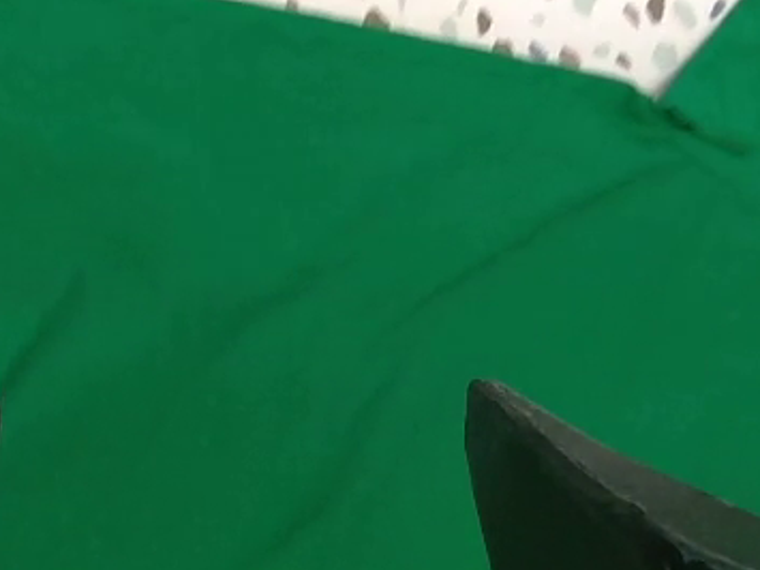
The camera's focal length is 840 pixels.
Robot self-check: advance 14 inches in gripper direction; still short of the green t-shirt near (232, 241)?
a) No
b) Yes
a
